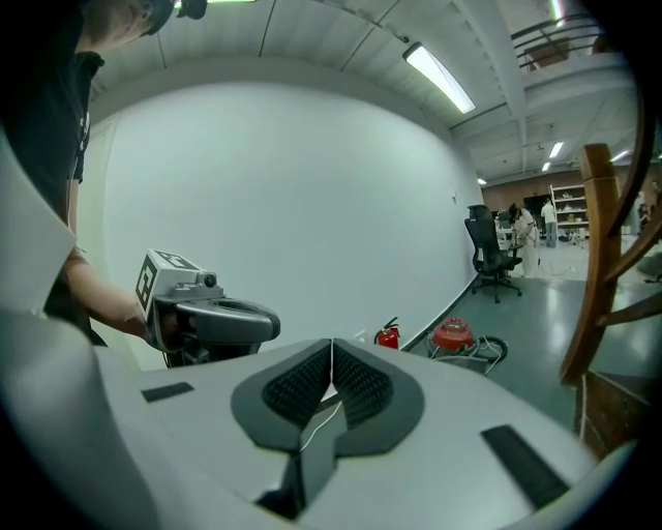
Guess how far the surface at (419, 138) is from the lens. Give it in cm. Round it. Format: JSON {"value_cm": 134}
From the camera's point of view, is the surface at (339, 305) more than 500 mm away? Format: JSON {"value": true}
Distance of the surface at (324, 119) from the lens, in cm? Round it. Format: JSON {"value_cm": 85}
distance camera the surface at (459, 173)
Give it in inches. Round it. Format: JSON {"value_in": 71}
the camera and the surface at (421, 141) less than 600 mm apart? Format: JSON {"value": false}
